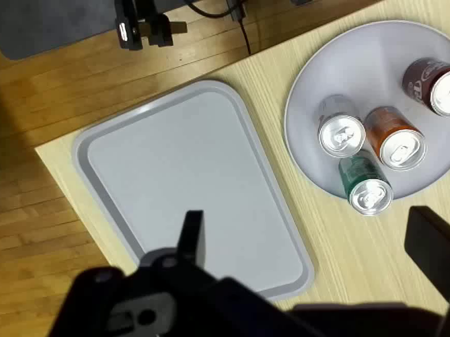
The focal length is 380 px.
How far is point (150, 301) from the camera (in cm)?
10.3
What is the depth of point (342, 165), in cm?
55.5
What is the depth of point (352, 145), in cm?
46.2
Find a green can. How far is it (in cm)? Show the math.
Position in the image: (370, 194)
Endpoints: (345, 193), (383, 174)
Apparent size = sqrt((383 - 345)^2 + (193 - 174)^2) = 42 px
Real size: about 5.4 cm
Depth = focal length * real size / apparent size = 380 * 5.4 / 42 = 48.9 cm
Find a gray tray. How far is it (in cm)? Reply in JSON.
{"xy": [171, 160], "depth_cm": 61.2}
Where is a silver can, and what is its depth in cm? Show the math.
Position in the image: (342, 134)
Endpoints: (319, 126), (363, 126)
Apparent size = 363 - 319 = 44 px
Real size: about 5.2 cm
Depth = focal length * real size / apparent size = 380 * 5.2 / 44 = 44.9 cm
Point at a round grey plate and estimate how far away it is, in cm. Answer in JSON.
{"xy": [356, 67], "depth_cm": 51.8}
